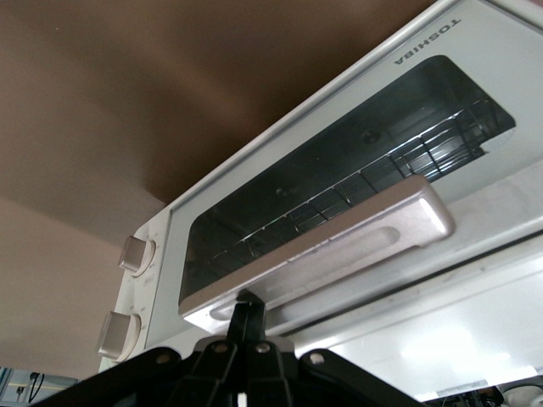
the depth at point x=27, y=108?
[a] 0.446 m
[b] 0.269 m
b
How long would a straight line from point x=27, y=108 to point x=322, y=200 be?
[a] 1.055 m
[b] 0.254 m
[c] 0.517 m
b
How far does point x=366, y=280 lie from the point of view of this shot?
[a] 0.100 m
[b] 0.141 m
b
